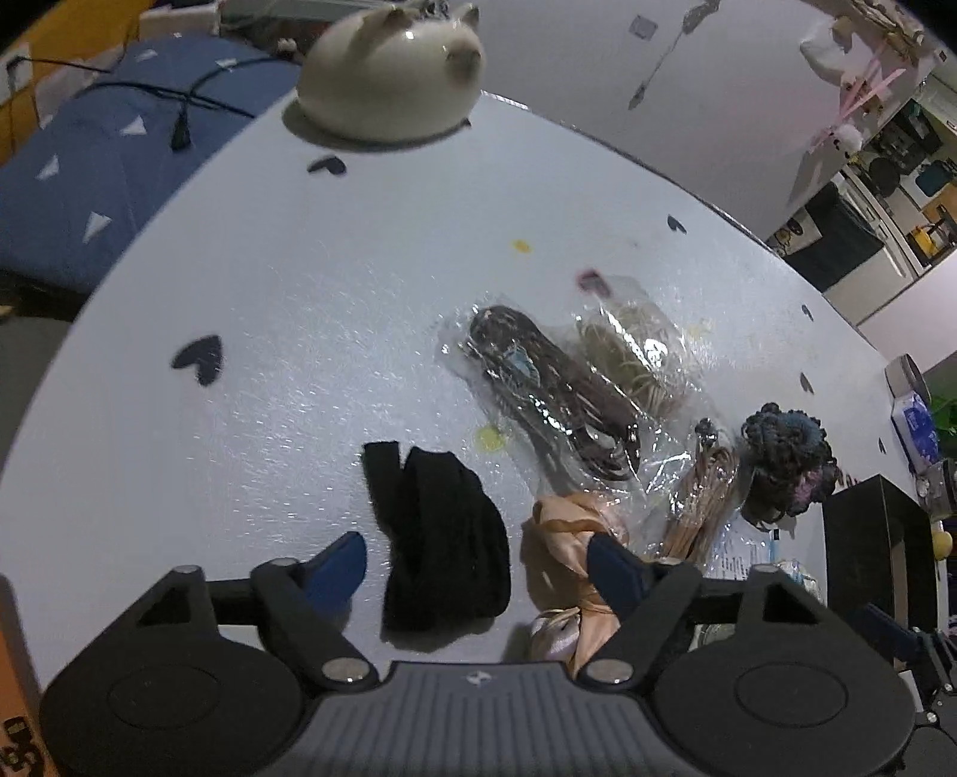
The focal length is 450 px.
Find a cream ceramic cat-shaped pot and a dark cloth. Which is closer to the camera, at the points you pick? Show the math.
Cream ceramic cat-shaped pot: at (390, 74), depth ~ 24.1 cm
Dark cloth: at (443, 527), depth ~ 16.5 cm
Comparison: 16.5 < 24.1
Closer: dark cloth
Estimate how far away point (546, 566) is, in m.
0.21
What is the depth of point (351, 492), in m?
0.20
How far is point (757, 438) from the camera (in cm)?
27.5
